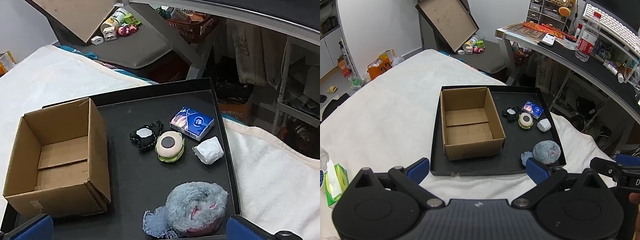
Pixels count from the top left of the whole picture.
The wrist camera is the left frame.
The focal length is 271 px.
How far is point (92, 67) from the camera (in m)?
0.755
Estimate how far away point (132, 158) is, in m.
0.515
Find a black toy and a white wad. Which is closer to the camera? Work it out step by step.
Black toy: at (144, 135), depth ≈ 51.5 cm
White wad: at (209, 150), depth ≈ 44.9 cm
Compare the depths: 44.9 < 51.5
Closer to the camera: white wad
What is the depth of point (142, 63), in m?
0.772
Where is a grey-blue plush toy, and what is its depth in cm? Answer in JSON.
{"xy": [195, 207], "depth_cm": 36.1}
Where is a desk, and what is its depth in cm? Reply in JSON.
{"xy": [313, 17], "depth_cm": 32.6}
